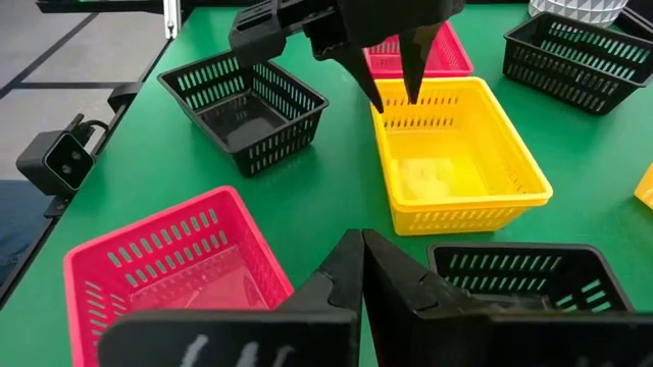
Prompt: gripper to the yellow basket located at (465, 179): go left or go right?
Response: Easy: right.

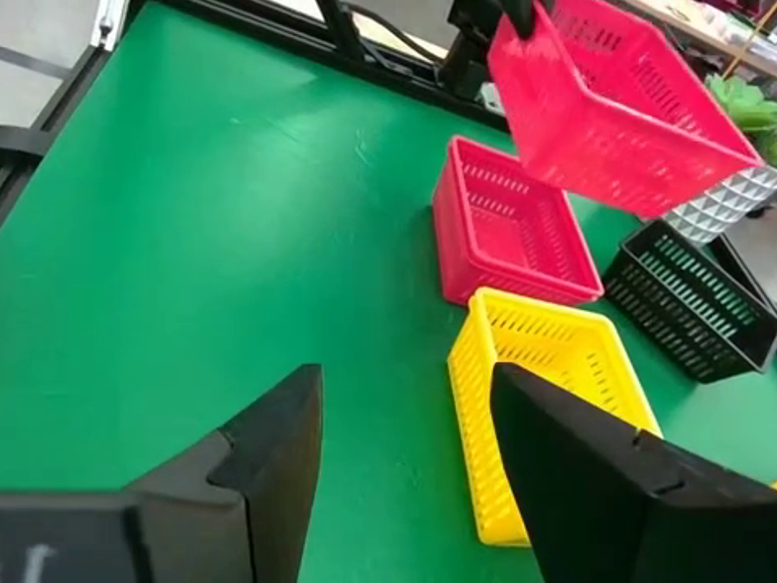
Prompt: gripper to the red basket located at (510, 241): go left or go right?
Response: Easy: right.

